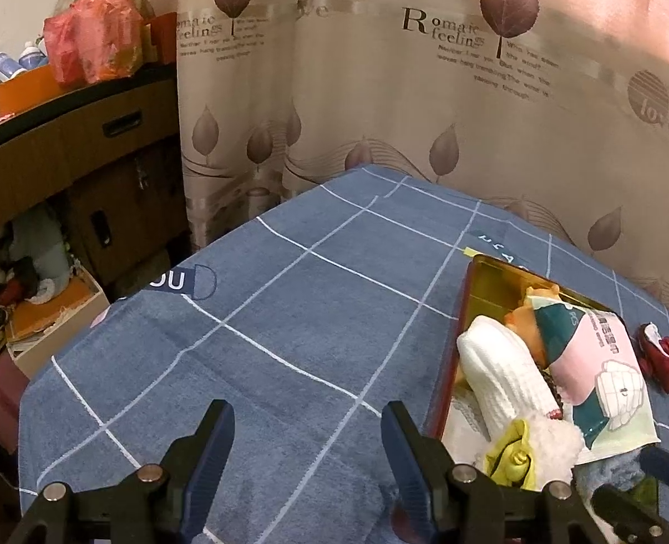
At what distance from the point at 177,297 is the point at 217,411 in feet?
0.644

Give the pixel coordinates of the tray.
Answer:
(479, 276)

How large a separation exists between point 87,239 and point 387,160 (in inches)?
25.36

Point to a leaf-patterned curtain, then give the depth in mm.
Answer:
(423, 70), 443 mm

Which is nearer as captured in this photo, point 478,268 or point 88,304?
point 478,268

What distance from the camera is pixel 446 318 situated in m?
0.289

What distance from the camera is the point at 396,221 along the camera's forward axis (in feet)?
1.375

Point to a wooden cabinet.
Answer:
(7, 170)

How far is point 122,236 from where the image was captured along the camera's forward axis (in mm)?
682

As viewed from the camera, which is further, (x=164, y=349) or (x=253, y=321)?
(x=253, y=321)

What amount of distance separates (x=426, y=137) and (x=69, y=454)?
0.587 m

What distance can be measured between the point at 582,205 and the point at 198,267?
529 mm

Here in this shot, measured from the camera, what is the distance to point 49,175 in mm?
445

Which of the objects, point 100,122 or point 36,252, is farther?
point 36,252

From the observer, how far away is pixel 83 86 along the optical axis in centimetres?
47.2

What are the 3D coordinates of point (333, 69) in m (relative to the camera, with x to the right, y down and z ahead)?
(0.005, -0.330, 0.483)

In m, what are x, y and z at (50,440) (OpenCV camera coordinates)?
(-0.188, 0.106, 0.146)

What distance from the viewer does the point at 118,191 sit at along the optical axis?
0.631 metres

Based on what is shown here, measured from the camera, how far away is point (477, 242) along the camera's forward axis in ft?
1.326

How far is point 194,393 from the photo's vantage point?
201 mm
